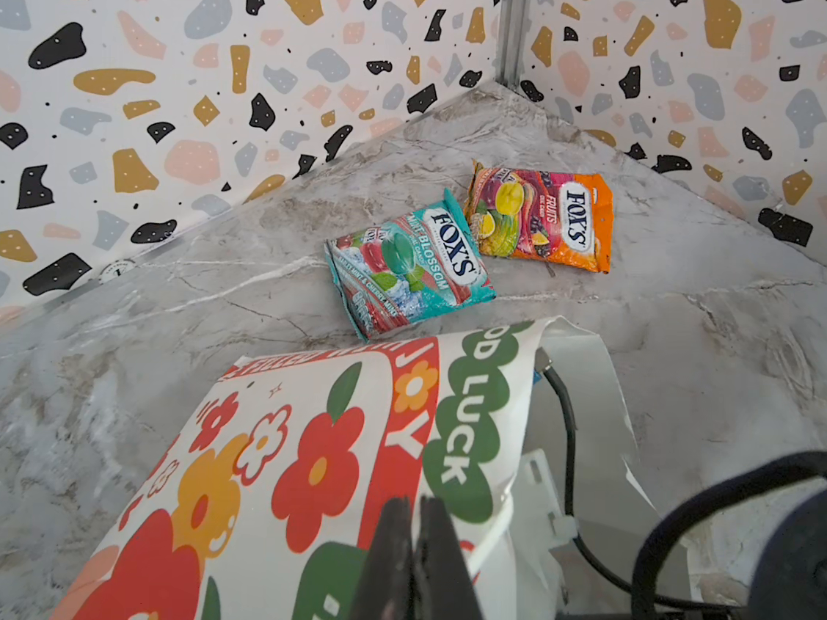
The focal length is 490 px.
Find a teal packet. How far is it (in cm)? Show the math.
Position in the image: (409, 268)
Opposite edges: (342, 296), (473, 242)
Apparent size = √((473 - 342)² + (296 - 242)²) = 142 px
Actual size ≈ 14.2 cm
Distance = focal length × actual size / apparent size = 490 × 14.2 / 142 = 49.0 cm
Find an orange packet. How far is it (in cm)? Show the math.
Position in the image: (541, 216)
Opposite edges: (465, 210), (612, 224)
Apparent size = √((612 - 465)² + (224 - 210)²) = 148 px
Actual size ≈ 16.0 cm
Distance = focal length × actual size / apparent size = 490 × 16.0 / 148 = 53.0 cm
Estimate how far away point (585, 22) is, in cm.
68.3
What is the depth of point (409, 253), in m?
0.489
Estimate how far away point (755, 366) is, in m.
0.446
